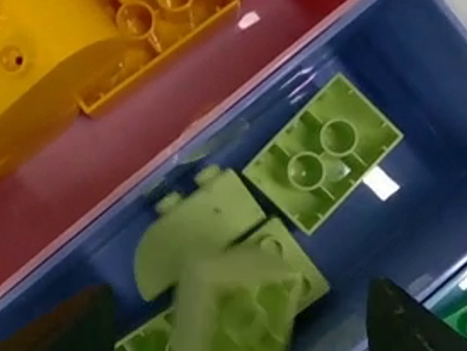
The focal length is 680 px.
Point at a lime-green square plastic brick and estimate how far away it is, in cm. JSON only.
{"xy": [338, 137], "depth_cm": 23.1}
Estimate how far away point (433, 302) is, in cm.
18.6
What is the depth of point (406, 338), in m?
0.110
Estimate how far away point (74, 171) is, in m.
0.244
